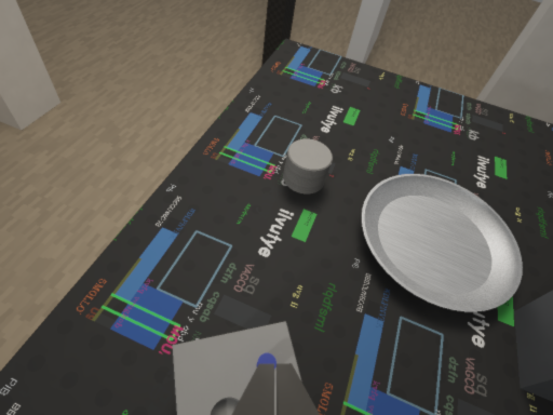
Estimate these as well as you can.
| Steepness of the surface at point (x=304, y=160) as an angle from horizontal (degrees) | 1 |
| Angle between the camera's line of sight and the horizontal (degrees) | 52 |
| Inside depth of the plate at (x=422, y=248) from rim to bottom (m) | 0.012 |
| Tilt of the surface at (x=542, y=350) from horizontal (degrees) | 90 |
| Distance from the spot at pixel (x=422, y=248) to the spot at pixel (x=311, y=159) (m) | 0.136 |
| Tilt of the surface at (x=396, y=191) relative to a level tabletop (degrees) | 28 |
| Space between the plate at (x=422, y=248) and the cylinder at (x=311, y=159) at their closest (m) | 0.045 |
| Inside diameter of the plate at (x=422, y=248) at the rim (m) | 0.147 |
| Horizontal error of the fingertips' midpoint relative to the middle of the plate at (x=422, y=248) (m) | 0.222 |
